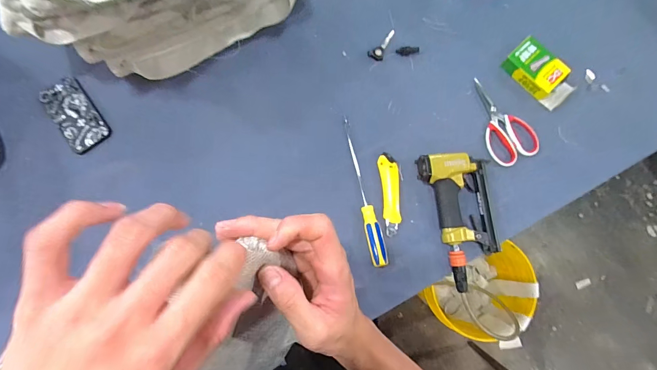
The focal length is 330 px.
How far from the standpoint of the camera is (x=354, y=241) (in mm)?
638

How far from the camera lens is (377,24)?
0.722 metres

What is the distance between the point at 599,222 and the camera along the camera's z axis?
1431mm

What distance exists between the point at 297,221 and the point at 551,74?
69.4 centimetres

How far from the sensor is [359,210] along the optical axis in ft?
2.118

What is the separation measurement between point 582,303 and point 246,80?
1.561 metres

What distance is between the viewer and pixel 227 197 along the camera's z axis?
0.667 meters

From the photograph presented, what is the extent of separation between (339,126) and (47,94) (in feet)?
1.951

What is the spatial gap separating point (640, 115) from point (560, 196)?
0.263m

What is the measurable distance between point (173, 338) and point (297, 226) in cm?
10.6

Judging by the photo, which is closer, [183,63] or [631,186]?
[183,63]

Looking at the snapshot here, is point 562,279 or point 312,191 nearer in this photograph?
point 312,191

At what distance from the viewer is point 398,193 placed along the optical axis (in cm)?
64.6

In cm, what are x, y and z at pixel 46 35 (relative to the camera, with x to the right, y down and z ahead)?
(-45.6, -24.1, 53.4)

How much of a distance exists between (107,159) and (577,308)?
67.81 inches

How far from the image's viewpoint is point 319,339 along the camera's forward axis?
24.9 cm

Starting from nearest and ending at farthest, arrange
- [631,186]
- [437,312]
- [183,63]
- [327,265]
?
[327,265], [183,63], [437,312], [631,186]

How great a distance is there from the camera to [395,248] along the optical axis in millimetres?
632

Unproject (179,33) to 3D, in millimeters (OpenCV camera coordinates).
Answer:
(-285, -290, 631)

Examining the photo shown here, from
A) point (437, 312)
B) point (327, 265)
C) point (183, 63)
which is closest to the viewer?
point (327, 265)

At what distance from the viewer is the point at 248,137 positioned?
0.675 metres

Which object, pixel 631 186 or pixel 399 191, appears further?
pixel 631 186

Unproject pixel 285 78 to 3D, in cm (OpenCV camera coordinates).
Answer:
(-9.0, -22.2, 69.1)
